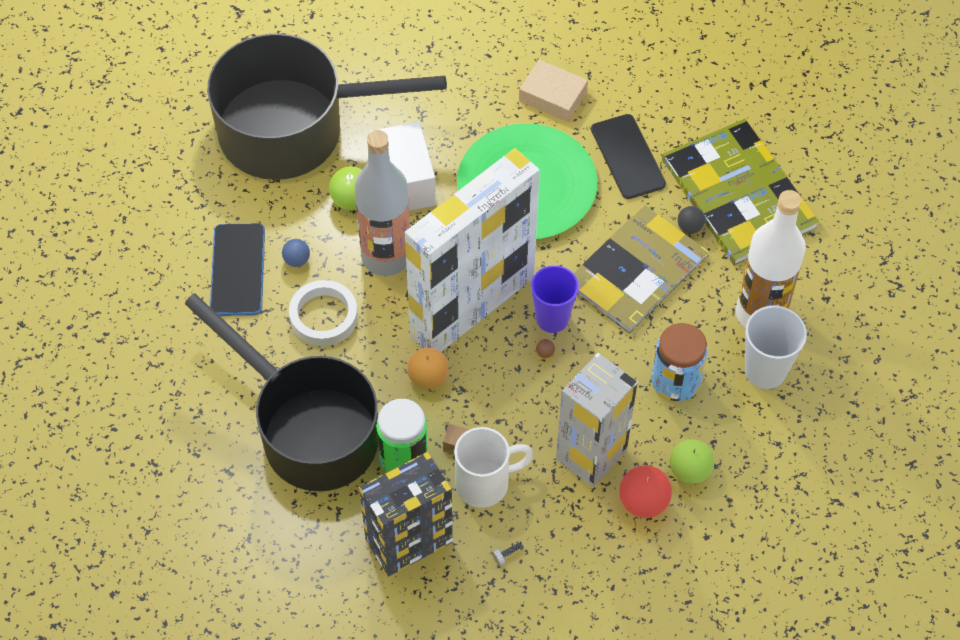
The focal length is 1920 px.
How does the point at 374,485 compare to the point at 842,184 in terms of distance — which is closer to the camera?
the point at 374,485

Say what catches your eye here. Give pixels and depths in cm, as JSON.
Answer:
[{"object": "phone", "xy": [237, 269], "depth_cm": 289.3}, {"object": "box", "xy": [407, 513], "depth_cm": 251.3}]

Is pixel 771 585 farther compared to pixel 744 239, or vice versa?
pixel 744 239

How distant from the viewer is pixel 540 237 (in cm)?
291.6

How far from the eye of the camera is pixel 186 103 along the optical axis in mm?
3060

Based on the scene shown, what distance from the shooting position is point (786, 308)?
2.74 meters

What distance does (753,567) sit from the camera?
2.66 meters

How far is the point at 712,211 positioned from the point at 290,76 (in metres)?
0.71

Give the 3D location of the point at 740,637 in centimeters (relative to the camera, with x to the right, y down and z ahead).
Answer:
(35.4, 43.2, 260.9)

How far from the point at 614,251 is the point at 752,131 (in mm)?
315

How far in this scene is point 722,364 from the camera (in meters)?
2.82

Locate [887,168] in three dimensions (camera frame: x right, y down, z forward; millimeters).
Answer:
(637, -237, 3001)

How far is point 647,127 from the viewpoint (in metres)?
3.04

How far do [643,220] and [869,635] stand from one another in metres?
0.72

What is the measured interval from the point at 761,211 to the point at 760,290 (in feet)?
0.74

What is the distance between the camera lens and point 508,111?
3.05m

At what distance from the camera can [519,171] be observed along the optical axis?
264.8 centimetres

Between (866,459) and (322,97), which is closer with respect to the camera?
(866,459)
